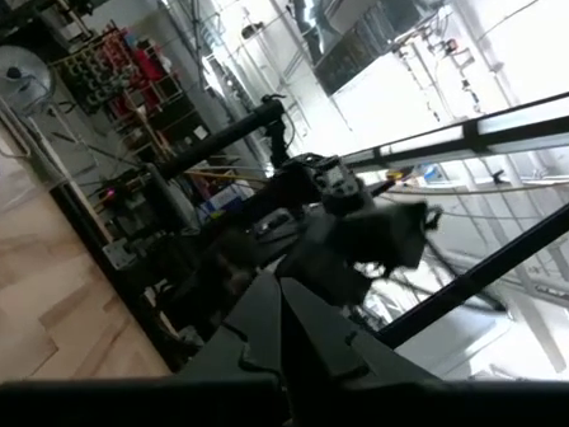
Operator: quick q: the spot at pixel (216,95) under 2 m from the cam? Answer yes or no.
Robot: no
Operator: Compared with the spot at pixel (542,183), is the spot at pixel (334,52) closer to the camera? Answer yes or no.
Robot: no
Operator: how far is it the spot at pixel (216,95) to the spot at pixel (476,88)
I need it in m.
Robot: Roughly 2.27 m in a straight line.
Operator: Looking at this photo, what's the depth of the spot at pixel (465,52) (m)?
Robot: Roughly 2.67 m from the viewpoint.
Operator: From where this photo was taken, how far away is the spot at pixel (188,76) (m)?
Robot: The depth is 3.86 m.
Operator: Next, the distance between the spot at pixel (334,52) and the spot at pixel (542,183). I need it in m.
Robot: I get 1.85 m.
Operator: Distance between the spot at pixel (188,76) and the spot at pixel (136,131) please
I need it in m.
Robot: I'd say 0.77 m.
